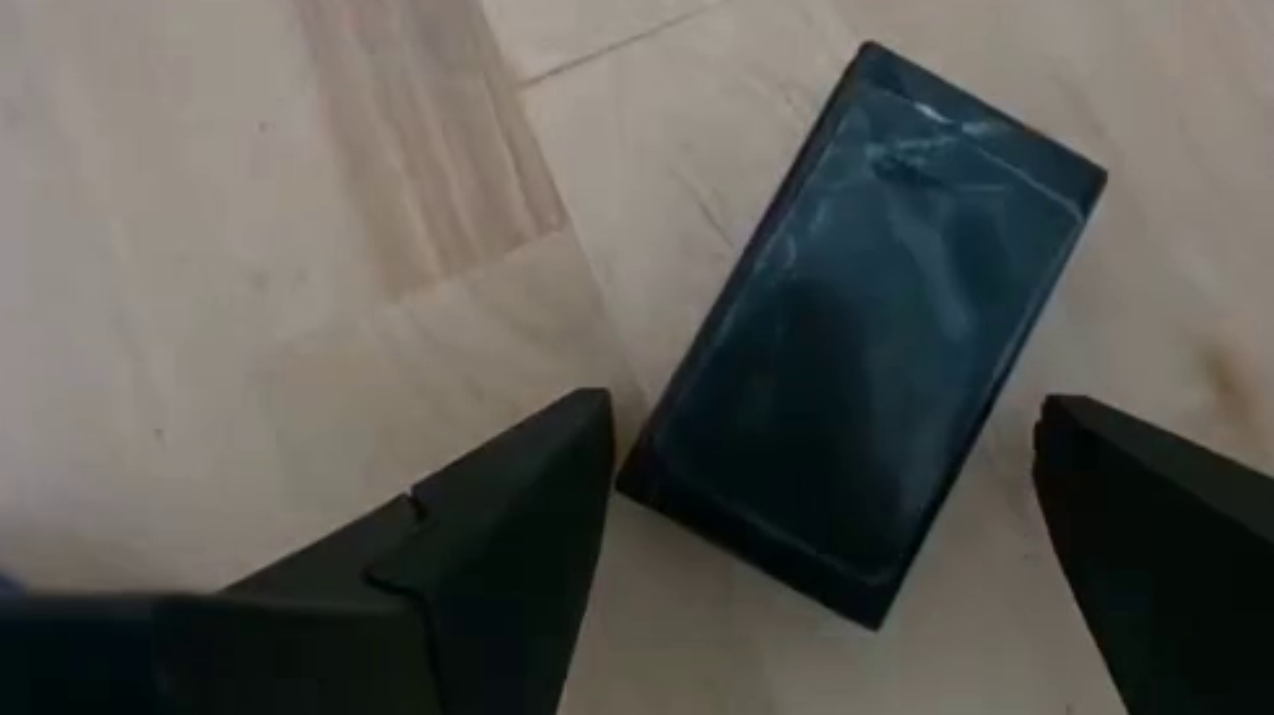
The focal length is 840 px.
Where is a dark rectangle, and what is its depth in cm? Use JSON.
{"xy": [869, 326], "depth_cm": 9.5}
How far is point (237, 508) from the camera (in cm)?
10.4
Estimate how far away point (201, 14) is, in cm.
11.1
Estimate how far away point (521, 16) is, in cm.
11.2
